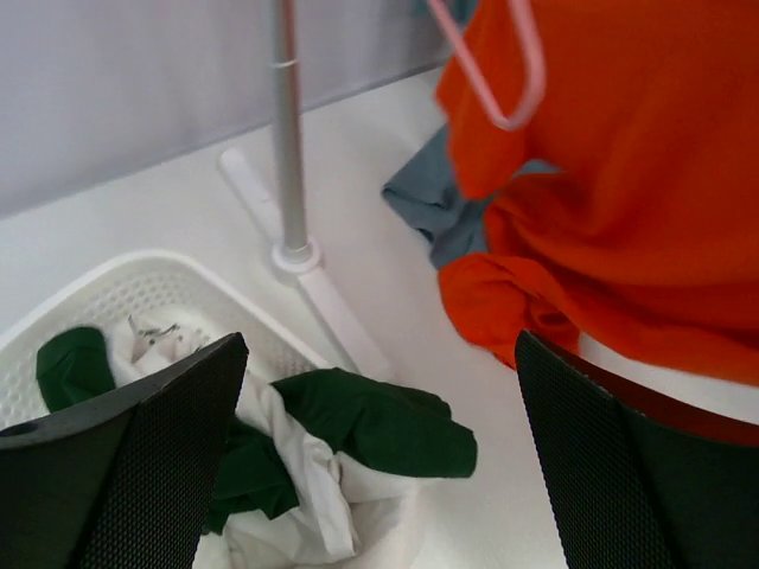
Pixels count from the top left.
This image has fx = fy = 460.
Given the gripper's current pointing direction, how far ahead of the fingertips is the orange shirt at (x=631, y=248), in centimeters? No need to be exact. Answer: 23 cm
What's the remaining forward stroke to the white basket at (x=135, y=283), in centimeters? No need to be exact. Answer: 21 cm
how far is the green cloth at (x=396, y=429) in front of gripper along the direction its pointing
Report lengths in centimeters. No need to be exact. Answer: 5 cm
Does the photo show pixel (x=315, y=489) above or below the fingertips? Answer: Below
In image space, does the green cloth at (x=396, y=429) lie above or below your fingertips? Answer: Below
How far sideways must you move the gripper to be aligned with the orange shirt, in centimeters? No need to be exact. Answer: Right 24 cm
